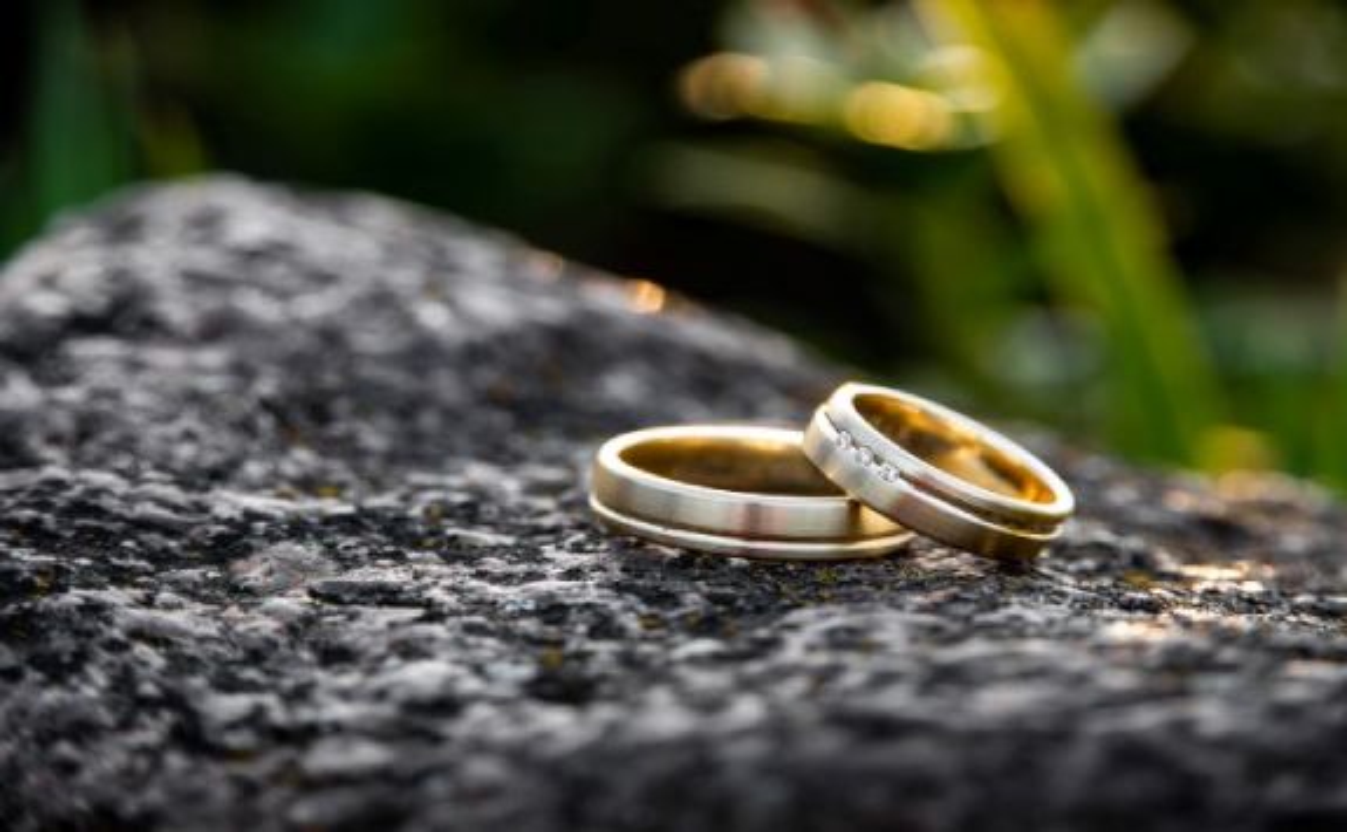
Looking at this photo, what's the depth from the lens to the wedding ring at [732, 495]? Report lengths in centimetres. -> 17.2 cm
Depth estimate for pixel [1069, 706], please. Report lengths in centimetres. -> 13.9 cm
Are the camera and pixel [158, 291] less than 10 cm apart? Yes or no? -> no
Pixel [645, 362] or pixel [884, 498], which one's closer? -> pixel [884, 498]
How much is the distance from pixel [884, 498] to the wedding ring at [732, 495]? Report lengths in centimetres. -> 1.0 cm
